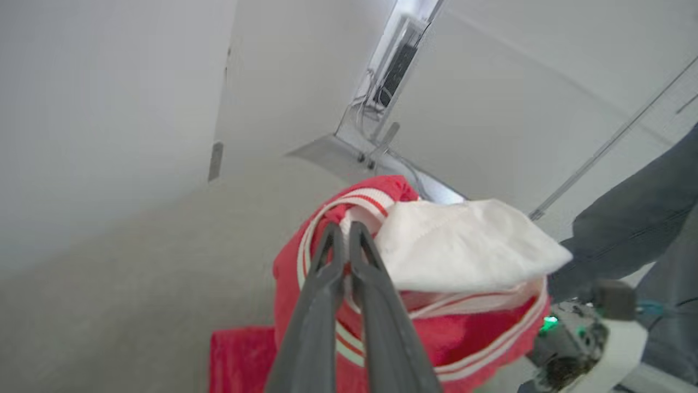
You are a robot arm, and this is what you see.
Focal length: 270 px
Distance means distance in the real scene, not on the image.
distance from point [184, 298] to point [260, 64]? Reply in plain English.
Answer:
The estimated distance from point [260, 64] to point [184, 298] is 39.3 cm.
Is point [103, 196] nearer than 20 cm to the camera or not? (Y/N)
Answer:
N
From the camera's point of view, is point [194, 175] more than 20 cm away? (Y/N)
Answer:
Y
